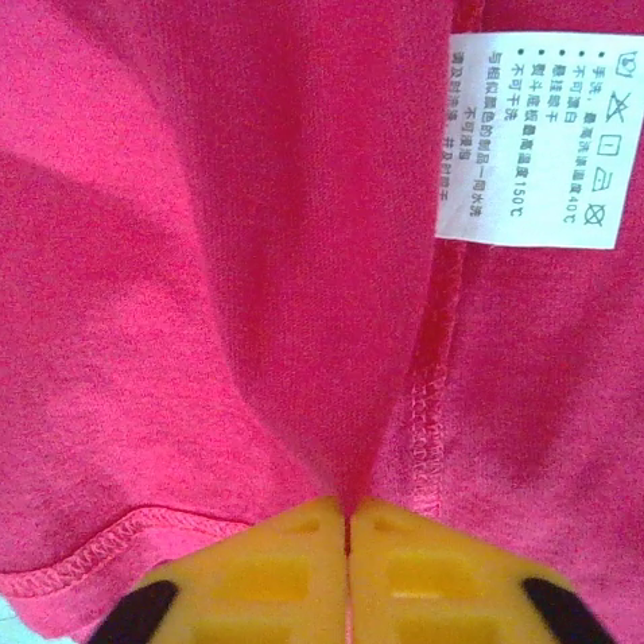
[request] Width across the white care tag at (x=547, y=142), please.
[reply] Roughly 2.9 centimeters.
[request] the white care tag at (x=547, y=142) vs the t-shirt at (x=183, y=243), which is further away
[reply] I'd go with the t-shirt.
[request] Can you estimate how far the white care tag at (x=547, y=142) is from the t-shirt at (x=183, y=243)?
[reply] Looks like 6.9 centimeters.
